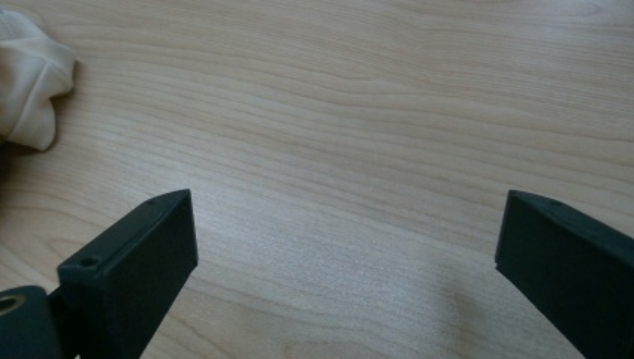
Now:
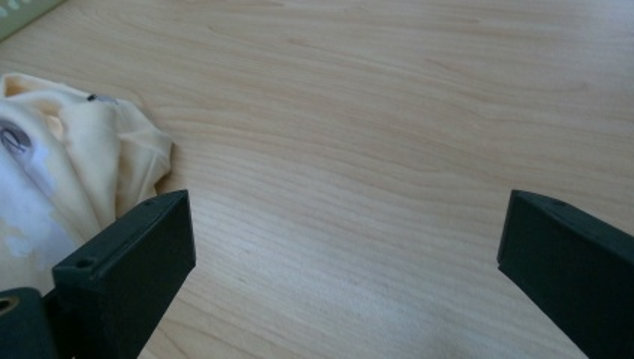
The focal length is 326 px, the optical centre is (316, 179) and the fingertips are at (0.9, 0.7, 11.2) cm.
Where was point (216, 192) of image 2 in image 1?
[126, 109]
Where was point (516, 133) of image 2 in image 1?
[450, 42]
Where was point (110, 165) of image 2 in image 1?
out of view
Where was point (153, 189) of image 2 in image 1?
[48, 104]
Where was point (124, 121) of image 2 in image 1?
[10, 29]
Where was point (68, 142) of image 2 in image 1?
out of view
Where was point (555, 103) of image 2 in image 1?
[490, 14]
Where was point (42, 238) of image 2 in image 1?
out of view
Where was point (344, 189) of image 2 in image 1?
[268, 98]
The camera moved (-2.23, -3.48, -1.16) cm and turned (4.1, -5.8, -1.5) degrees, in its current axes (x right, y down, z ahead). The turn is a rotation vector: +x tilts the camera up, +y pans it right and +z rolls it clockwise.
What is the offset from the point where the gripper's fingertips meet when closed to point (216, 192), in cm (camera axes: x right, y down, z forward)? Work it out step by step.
In image 1: (126, 109)
Lens distortion: small
Corrected for the turn = (126, 109) rotated by (-4.1, 5.8, 1.5) degrees = (171, 132)
Parallax in y = 132 − 192 = -60 px
Pixels from centre = 132 − 179 = -47 px
Depth = (focal length × move down − pixels from centre × move ahead) ÷ parallax = (326 × (-3.48) − (-47) × (-1.16)) ÷ (-60) = (-1134.48 − 54.52) ÷ (-60) = -1189 ÷ (-60) = 19.8 cm
Right of the camera = (x − centre x) × depth ÷ focal length = (216 − 316) × 19.8 ÷ 326 = -6.1 cm
Down from the camera = (y − centre y) × depth ÷ focal length = (192 − 179) × 19.8 ÷ 326 = 0.8 cm
Offset = (right, down, depth) − fingertips = (-6.1, 0.8, 19.8) − (0.9, 0.7, 11.2) = (-7.0, 0.1, 8.6) cm
Would closing now pinch that exact spot? no
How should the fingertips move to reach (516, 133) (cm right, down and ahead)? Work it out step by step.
In image 1: (450, 42)
Lens distortion: small
Corrected for the turn = (450, 42) rotated by (-4.1, 5.8, 1.5) degrees = (489, 67)
Parallax in y = 67 − 133 = -66 px
Pixels from centre = 67 − 179 = -112 px
Depth = (focal length × move down − pixels from centre × move ahead) ÷ parallax = (326 × (-3.48) − (-112) × (-1.16)) ÷ (-66) = (-1134.48 − 129.92) ÷ (-66) = -1264.4 ÷ (-66) = 19.2 cm
Right of the camera = (x − centre x) × depth ÷ focal length = (516 − 316) × 19.2 ÷ 326 = 11.8 cm
Down from the camera = (y − centre y) × depth ÷ focal length = (133 − 179) × 19.2 ÷ 326 = -2.7 cm
Offset = (right, down, depth) − fingertips = (11.8, -2.7, 19.2) − (0.9, 0.7, 11.2) = (10.9, -3.4, 8.0) cm
Would closing now pinch that exact spot? no
